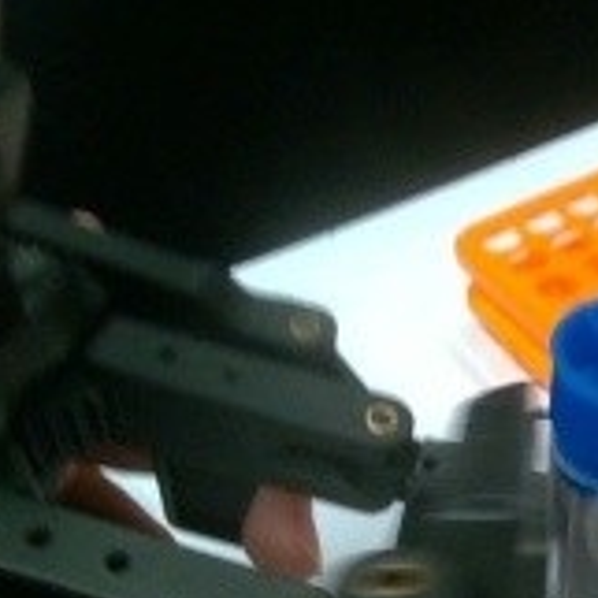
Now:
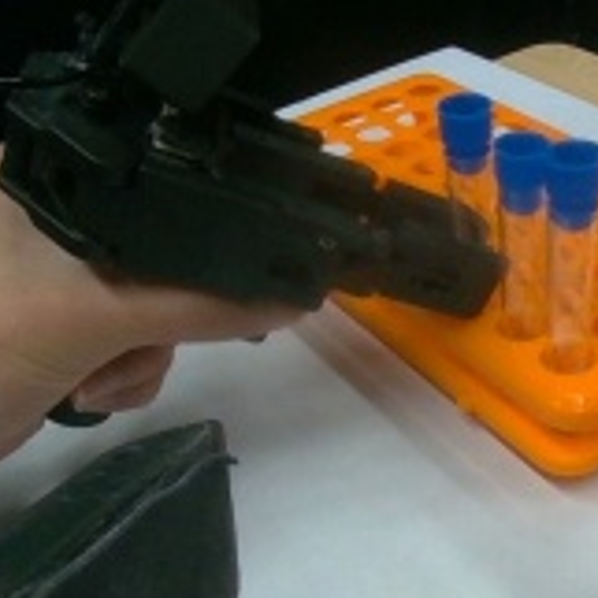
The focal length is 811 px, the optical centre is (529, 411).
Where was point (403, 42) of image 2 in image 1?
[581, 62]
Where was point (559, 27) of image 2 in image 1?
out of view
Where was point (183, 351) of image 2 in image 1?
hidden
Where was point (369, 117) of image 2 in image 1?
out of view
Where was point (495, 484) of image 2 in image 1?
out of view
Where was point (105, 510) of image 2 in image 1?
on the gripper
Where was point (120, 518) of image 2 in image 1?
on the gripper
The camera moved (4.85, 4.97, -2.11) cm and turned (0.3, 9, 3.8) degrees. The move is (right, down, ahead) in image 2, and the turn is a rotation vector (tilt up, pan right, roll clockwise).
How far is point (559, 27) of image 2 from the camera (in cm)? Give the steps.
In image 1: out of view, so can't triangulate
Depth by eye ≈ 152.3 cm
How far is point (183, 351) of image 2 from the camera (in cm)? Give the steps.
In image 1: hidden, so can't triangulate
Depth by eye ≈ 34.4 cm
